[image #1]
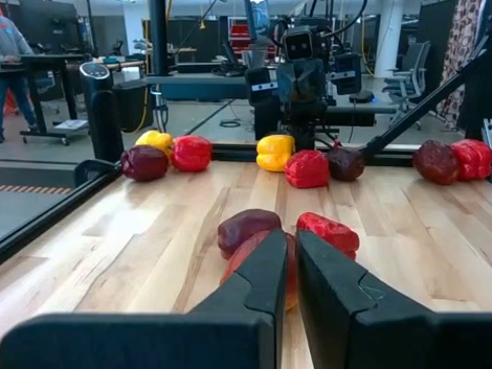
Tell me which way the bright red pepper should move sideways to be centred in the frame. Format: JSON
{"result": "left"}
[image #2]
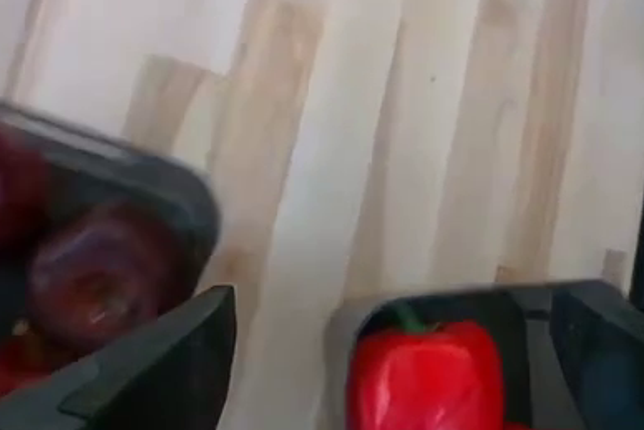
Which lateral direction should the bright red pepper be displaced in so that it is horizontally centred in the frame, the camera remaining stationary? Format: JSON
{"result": "left"}
